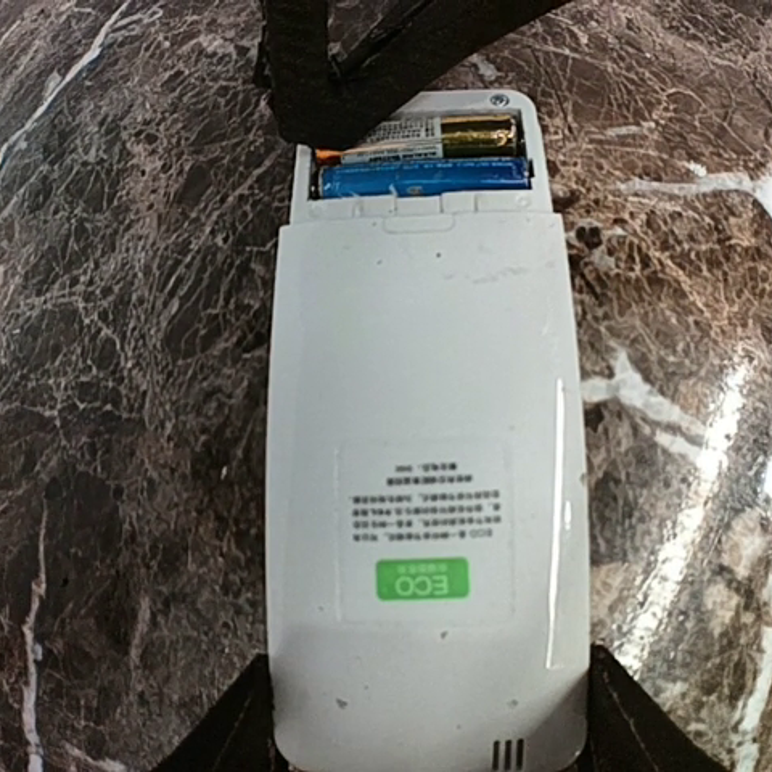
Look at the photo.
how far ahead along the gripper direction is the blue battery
4.9 cm

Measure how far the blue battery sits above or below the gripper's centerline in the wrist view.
up 8.3 cm

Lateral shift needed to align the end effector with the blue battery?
left 0.5 cm

